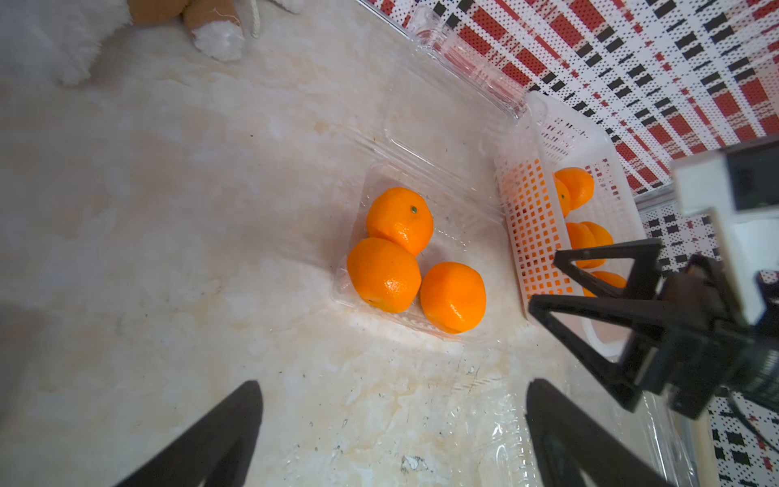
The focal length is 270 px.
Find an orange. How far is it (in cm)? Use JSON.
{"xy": [382, 266], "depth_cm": 24.5}
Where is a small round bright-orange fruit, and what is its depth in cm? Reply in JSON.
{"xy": [452, 293], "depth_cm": 28.6}
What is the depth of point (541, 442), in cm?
8.7
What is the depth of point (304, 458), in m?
0.227
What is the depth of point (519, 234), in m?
0.416
